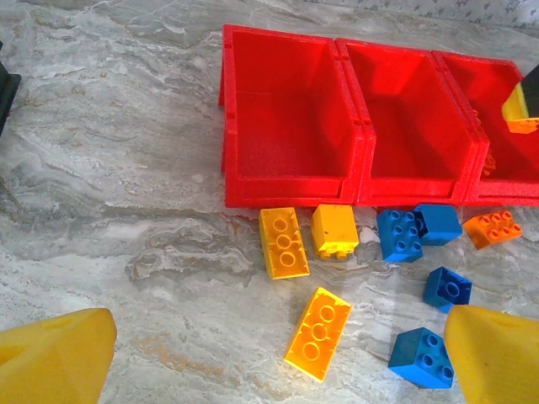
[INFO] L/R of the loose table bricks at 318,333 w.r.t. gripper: right
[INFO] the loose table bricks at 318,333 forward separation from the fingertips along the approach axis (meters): 0.119
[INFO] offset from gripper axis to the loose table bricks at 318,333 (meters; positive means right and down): (0.032, 0.131)
